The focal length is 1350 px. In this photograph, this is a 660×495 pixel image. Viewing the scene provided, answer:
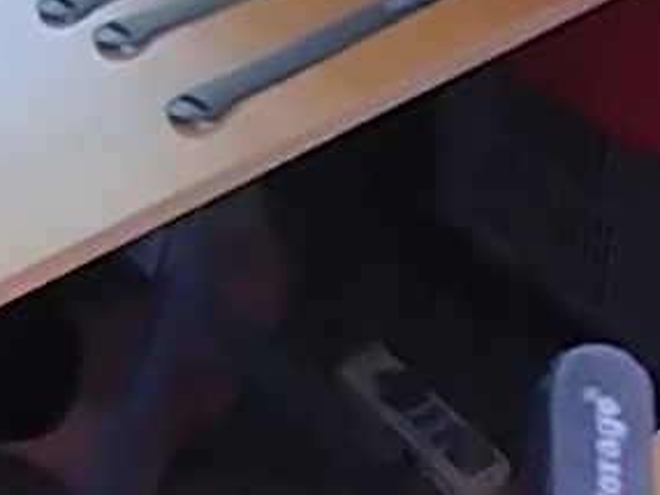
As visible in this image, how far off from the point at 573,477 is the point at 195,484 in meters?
1.00

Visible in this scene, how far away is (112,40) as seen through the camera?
2.307 ft

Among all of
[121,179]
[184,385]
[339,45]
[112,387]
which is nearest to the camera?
[121,179]

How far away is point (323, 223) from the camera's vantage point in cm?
120.2

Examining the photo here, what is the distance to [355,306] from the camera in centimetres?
124.6

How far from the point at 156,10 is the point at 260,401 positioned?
0.57 metres

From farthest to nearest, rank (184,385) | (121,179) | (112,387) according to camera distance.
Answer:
(184,385) > (112,387) > (121,179)

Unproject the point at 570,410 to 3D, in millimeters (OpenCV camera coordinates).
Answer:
(46, 31, 254)

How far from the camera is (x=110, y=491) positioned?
109.4cm

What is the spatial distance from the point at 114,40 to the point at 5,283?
0.20 m

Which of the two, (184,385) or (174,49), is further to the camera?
(184,385)

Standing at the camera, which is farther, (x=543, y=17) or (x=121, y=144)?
(x=543, y=17)

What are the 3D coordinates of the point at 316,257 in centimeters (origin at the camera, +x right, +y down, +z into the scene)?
(-1.3, 1.0, 121.3)

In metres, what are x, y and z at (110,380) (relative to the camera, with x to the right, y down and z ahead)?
(-0.166, 0.101, 1.015)

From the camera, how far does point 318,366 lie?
4.087 ft

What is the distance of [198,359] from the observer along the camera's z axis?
1160mm

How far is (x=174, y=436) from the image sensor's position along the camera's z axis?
1150 millimetres

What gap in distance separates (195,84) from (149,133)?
0.142 ft

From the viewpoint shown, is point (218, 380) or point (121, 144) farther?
point (218, 380)

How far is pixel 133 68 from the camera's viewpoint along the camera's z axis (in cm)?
67.8

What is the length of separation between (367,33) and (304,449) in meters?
0.64

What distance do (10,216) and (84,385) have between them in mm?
445

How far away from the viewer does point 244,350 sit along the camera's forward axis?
120.6 cm
